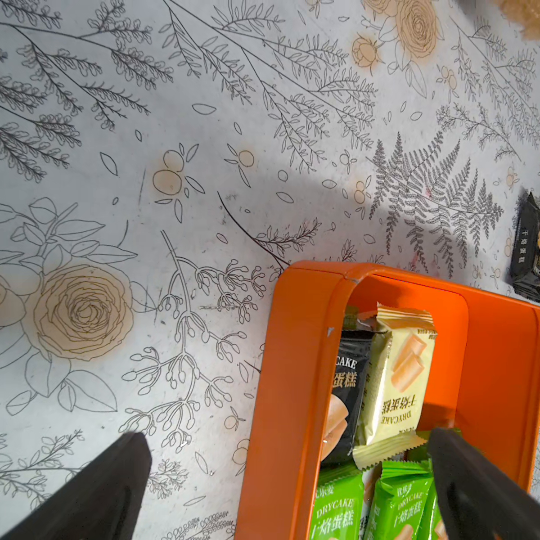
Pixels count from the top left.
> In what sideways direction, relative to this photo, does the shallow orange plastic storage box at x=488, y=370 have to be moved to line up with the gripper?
Left
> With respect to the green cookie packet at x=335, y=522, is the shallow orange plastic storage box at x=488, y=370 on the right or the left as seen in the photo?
Right
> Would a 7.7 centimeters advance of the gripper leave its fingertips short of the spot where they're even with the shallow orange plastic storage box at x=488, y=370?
Yes
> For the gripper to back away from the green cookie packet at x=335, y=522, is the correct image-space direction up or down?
Up
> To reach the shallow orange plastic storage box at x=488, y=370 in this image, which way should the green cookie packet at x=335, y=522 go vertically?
Up
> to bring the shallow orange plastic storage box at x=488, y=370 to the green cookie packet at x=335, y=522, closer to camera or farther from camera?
Closer
